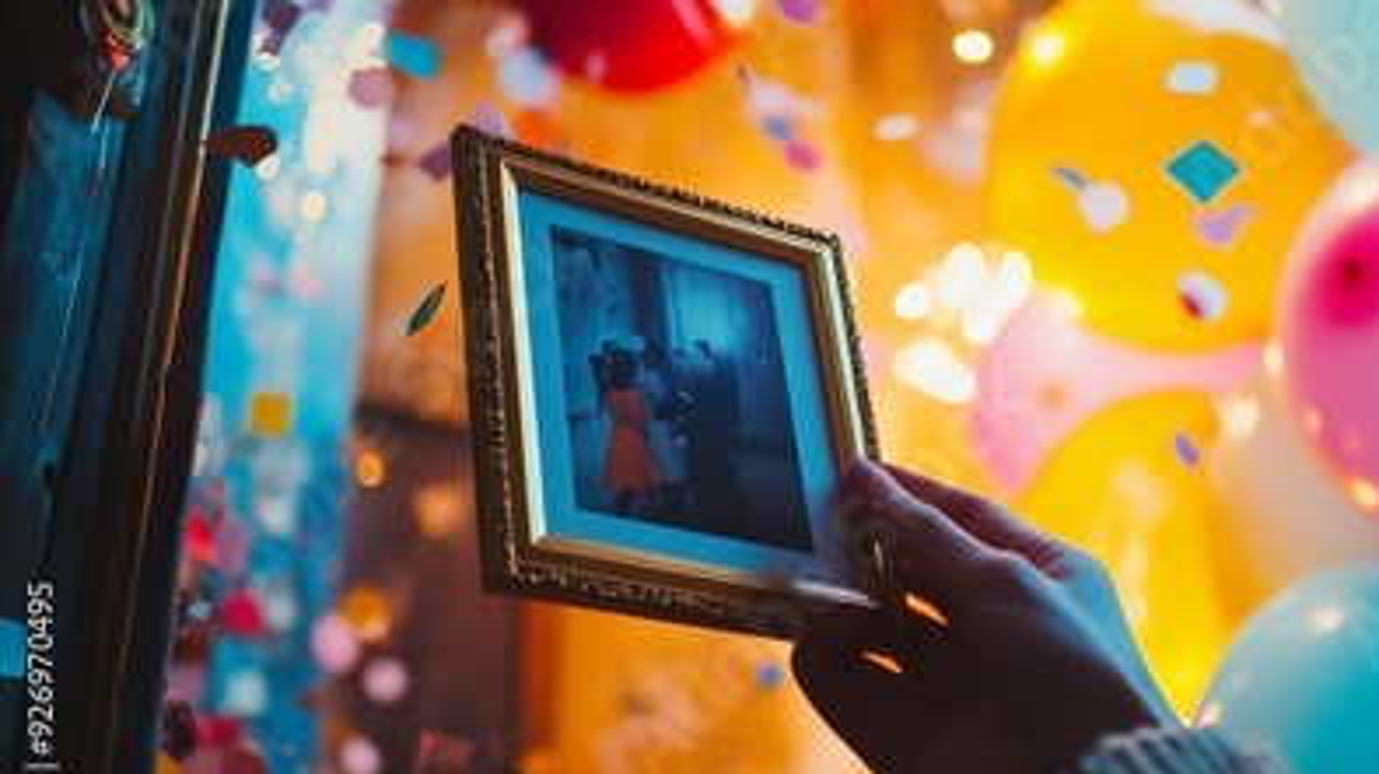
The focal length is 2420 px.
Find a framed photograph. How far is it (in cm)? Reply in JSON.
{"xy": [663, 401], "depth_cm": 95.2}
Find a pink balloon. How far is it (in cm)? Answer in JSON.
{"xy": [1076, 383], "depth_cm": 153.3}
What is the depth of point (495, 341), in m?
0.919
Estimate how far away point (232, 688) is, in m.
1.612
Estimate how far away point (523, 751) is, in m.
1.780
